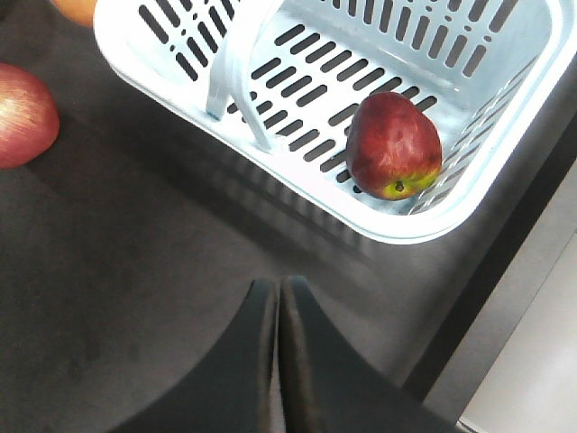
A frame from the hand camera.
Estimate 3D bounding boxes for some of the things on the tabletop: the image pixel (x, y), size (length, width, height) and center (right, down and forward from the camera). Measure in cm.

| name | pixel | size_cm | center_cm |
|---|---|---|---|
| red apple | [393, 151] | [7.7, 6.5, 7.7] | [7.8, -4.7, 35.7] |

